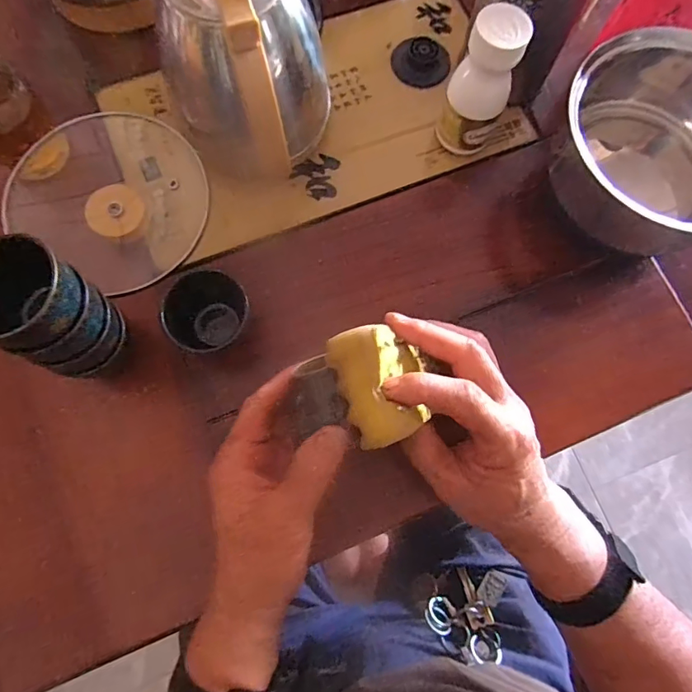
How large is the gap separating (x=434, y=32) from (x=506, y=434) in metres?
0.416

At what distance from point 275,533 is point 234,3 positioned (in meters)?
0.312

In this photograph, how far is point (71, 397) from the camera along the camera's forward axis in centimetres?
37.5

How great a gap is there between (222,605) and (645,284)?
40.4 centimetres

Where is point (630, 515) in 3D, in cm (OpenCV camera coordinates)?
(61.6, 36.6, 102.6)

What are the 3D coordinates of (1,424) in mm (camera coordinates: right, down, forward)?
(-261, 59, 357)

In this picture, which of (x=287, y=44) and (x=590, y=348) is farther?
(x=590, y=348)

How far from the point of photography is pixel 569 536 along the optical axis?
1.021 ft

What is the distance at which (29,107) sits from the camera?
0.366 m

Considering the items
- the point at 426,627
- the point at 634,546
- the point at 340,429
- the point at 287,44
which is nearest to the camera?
the point at 340,429

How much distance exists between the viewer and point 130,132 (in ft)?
1.424

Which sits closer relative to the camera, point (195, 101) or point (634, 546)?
point (195, 101)

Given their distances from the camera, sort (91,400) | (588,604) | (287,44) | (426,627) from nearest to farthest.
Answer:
(588,604), (287,44), (91,400), (426,627)

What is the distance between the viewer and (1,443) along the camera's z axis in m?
0.355

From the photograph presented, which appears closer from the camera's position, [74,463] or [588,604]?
[588,604]

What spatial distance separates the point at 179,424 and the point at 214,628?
17.4cm

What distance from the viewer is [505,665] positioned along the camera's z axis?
1.520 ft

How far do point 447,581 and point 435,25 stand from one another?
22.69 inches

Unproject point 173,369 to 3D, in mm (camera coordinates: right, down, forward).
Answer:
(-147, 20, 402)

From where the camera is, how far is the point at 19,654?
32.6 cm

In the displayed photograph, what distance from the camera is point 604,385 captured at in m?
0.388

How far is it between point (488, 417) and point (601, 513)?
0.947m

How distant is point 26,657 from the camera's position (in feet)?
1.072
